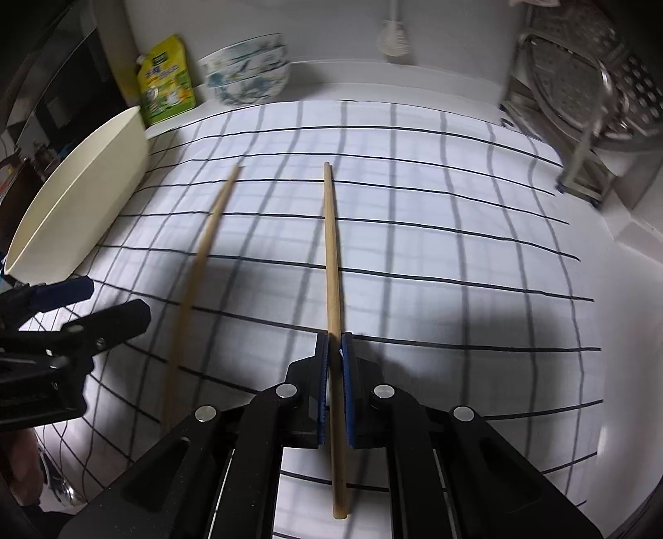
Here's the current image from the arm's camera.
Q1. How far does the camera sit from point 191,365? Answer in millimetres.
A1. Approximately 126 millimetres

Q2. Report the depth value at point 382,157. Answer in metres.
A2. Approximately 0.199 metres

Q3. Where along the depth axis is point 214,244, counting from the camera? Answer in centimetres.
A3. Approximately 16.5 centimetres

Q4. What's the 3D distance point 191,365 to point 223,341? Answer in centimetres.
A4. Approximately 2.6 centimetres

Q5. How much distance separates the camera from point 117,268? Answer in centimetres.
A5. Approximately 16.6 centimetres

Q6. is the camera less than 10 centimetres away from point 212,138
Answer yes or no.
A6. No

